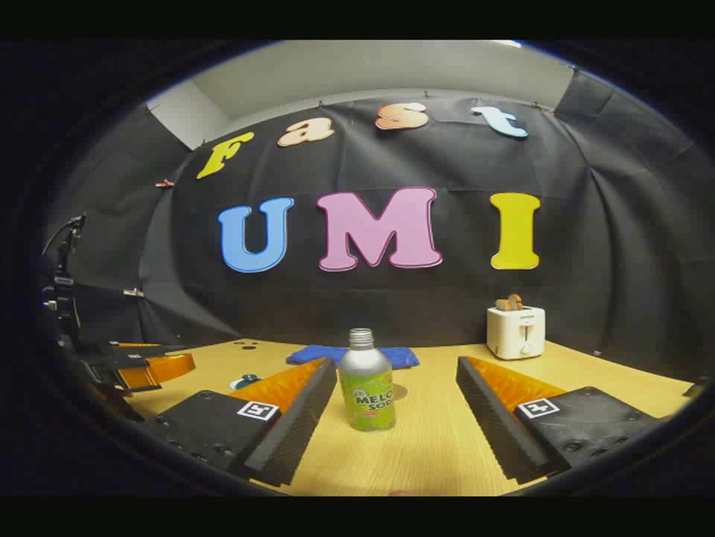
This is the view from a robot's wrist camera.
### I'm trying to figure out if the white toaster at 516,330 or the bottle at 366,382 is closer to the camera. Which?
The bottle.

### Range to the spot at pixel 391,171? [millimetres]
751 millimetres.

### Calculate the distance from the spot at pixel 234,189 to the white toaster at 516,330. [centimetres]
111.4 centimetres.

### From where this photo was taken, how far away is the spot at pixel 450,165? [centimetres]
71.0 centimetres.

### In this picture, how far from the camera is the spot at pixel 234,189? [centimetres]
87.4 centimetres.

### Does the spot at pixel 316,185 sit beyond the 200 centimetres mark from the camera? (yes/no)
No.

